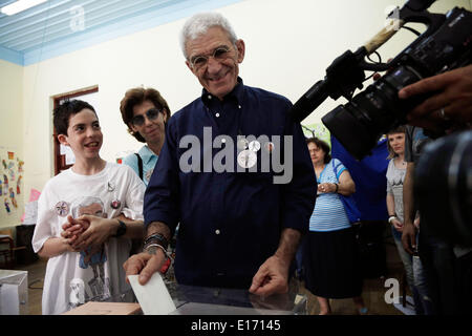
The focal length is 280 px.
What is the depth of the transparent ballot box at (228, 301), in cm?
60.2
